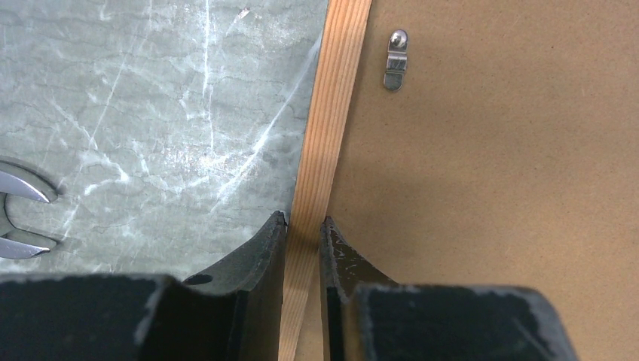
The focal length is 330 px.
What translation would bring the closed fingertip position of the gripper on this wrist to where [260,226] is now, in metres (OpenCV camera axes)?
(-0.023, 0.004, 0.013)

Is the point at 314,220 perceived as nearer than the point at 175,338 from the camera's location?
No

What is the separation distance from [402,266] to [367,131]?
72mm

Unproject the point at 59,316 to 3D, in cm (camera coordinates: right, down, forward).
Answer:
(-2.6, 1.3, 3.2)

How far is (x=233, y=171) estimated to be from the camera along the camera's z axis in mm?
152

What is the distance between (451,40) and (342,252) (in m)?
0.097

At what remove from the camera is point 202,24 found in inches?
5.18

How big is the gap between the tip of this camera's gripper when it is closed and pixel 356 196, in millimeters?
26

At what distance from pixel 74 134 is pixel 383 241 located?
15.2 cm

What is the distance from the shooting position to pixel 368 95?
0.452 feet

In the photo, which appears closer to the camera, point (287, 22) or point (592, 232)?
point (287, 22)

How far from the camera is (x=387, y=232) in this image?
0.158 meters

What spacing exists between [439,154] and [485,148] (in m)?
0.020

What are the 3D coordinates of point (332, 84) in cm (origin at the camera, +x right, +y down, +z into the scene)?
(0.6, -4.0, 13.1)

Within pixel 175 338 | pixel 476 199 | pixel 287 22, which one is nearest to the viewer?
pixel 175 338

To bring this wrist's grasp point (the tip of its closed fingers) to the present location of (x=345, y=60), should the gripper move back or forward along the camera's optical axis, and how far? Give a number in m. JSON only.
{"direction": "back", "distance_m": 0.020}

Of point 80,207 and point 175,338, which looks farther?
point 80,207

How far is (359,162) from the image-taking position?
147 mm

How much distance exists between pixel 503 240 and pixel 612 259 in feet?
0.189

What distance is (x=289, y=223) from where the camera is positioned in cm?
15.1

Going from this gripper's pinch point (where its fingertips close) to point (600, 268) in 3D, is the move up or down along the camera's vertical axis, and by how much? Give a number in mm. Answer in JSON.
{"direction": "down", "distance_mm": 26}

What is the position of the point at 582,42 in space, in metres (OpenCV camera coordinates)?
(0.106, -0.056, 0.129)

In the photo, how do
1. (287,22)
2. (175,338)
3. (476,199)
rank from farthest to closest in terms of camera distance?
1. (476,199)
2. (287,22)
3. (175,338)

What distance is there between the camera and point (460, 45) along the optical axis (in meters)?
0.131

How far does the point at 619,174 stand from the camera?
147 millimetres

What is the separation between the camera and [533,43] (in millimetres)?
130

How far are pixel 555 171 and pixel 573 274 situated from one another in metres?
0.060
